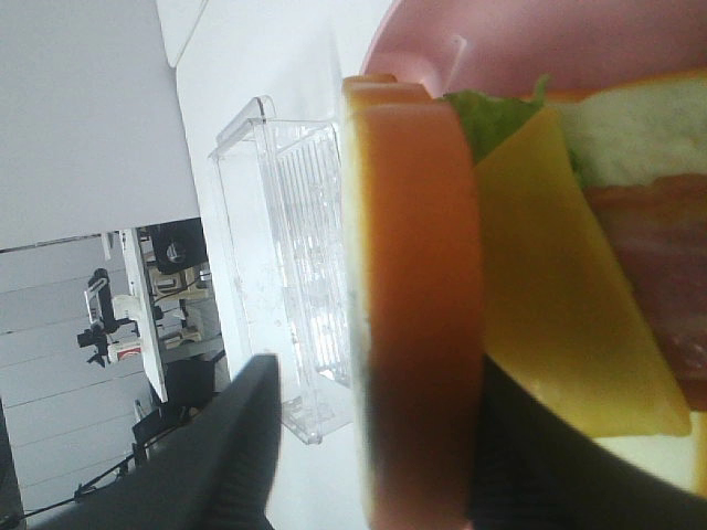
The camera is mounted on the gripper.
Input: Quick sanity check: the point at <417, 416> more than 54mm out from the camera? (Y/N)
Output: Y
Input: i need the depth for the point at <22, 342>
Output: Approx. 500cm
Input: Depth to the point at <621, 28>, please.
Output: Approx. 14cm
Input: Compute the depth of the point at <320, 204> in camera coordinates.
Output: Approx. 35cm
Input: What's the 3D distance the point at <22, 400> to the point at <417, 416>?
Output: Approx. 585cm
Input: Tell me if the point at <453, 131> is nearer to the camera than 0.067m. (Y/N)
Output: N
